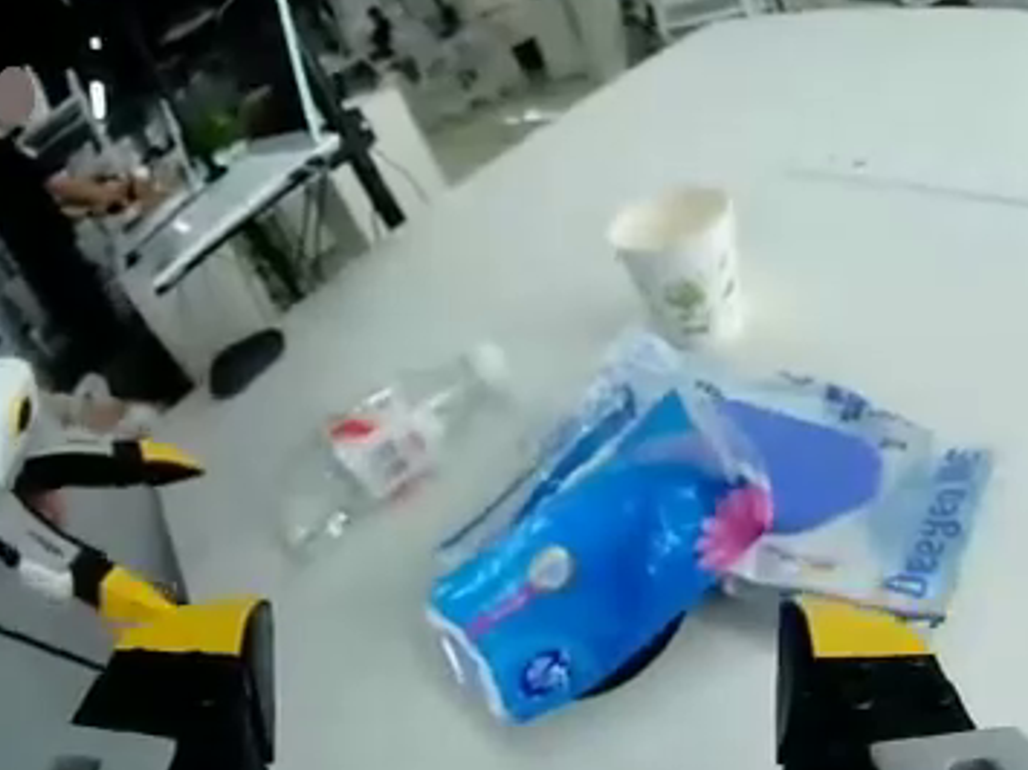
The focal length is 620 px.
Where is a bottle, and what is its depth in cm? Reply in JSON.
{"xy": [377, 450], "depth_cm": 34.7}
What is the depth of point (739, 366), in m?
0.33
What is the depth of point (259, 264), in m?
1.91
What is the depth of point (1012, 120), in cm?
40.3
